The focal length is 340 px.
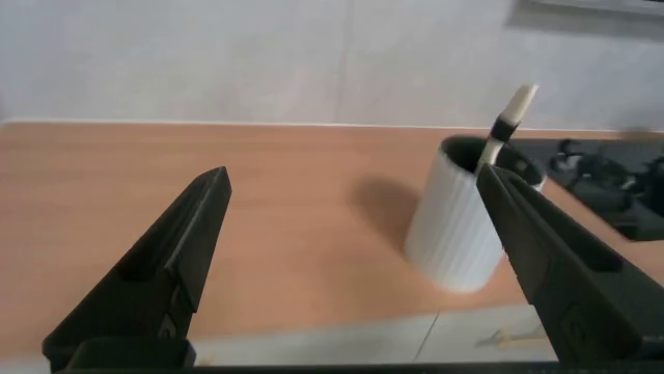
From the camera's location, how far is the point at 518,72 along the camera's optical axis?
39.99 inches

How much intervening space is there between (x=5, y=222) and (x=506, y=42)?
1.188 meters

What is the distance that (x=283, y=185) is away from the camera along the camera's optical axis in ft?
2.284

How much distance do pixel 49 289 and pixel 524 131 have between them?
4.253 ft

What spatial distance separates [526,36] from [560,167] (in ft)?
1.257

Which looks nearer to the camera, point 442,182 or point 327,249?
point 442,182

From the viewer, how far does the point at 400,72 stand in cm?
92.7

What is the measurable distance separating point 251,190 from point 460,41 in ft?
2.270

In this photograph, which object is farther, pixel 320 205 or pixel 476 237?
pixel 320 205

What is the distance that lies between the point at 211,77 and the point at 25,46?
374mm

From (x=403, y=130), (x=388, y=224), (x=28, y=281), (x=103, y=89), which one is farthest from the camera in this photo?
(x=403, y=130)

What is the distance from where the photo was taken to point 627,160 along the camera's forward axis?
1061mm

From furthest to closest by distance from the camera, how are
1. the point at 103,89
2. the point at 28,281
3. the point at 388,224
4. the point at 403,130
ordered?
the point at 403,130, the point at 103,89, the point at 388,224, the point at 28,281

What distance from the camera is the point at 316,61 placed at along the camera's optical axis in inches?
33.77

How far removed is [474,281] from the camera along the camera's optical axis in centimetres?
52.3

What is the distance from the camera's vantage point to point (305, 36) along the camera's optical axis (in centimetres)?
81.6

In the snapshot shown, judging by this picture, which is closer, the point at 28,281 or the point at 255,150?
the point at 28,281

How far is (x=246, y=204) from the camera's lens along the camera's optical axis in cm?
63.3

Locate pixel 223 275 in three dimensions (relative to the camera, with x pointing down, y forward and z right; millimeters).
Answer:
(127, 492, -158)

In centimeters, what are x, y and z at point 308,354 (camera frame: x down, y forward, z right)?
(26.3, 53.1, -3.6)

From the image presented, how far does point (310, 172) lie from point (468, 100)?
59.3cm

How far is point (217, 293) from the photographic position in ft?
1.529

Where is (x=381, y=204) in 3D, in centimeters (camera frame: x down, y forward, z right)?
(3.1, 68.7, 10.1)
